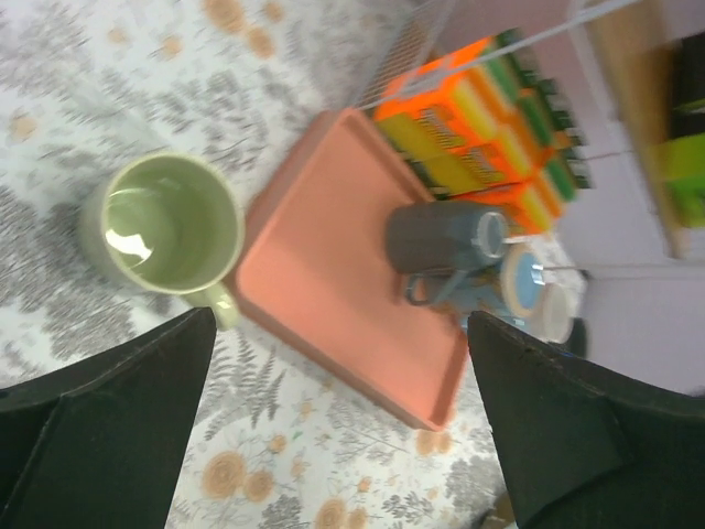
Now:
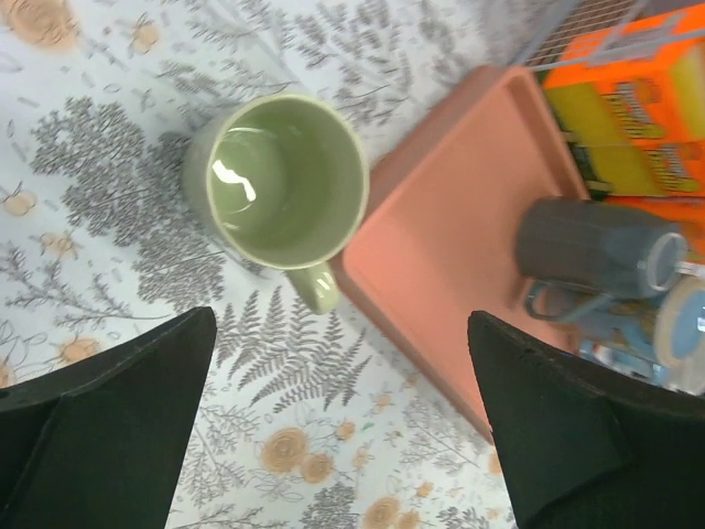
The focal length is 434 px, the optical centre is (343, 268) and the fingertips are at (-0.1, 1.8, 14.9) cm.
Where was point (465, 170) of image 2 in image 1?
[328, 195]
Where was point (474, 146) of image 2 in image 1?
[330, 174]
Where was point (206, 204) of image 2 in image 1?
[106, 253]
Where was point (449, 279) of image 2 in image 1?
[338, 287]
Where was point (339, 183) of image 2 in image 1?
[218, 218]
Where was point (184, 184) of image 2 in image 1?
[81, 246]
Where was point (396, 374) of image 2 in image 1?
[311, 381]
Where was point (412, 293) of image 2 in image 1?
[308, 305]
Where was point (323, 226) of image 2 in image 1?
[212, 255]
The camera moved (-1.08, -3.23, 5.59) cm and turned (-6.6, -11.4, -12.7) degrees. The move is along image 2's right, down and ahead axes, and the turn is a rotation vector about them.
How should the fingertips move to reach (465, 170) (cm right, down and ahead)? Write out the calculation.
In image 1: (328, 195)
Lens distortion: small
Corrected for the turn = (328, 195) rotated by (6.6, 11.4, 12.7) degrees = (438, 149)
Shift in x = 438 - 465 = -27 px
Pixels from centre = 438 - 343 = 95 px
Depth = (focal length × move right - pixels from centre × move ahead) / shift = (434 × (-1.08) - 95 × 5.59) / (-27) = (-468.72 - 531.05) / (-27) = -999.77 / (-27) = 37.0 cm
Right of the camera = (x - centre x) × depth / focal length = (465 - 343) × 37.0 / 434 = 10.4 cm
Down from the camera = (y - centre y) × depth / focal length = (170 - 268) × 37.0 / 434 = -8.4 cm
Offset = (right, down, depth) - fingertips = (10.4, -8.4, 37.0) - (-0.1, 1.8, 14.9) = (10.5, -10.2, 22.1) cm
Would the fingertips close on that exact spot? no
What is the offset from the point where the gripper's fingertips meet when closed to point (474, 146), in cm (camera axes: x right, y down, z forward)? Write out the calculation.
In image 1: (330, 174)
Lens distortion: small
Corrected for the turn = (330, 174) rotated by (6.6, 11.4, 12.7) degrees = (445, 127)
Shift in x = 445 - 474 = -29 px
Pixels from centre = 445 - 343 = 102 px
Depth = (focal length × move right - pixels from centre × move ahead) / shift = (434 × (-1.08) - 102 × 5.59) / (-29) = (-468.72 - 570.18) / (-29) = -1038.9 / (-29) = 35.8 cm
Right of the camera = (x - centre x) × depth / focal length = (474 - 343) × 35.8 / 434 = 10.8 cm
Down from the camera = (y - centre y) × depth / focal length = (146 - 268) × 35.8 / 434 = -10.1 cm
Offset = (right, down, depth) - fingertips = (10.8, -10.1, 35.8) - (-0.1, 1.8, 14.9) = (10.9, -11.9, 20.9) cm
Would the fingertips close on that exact spot? no
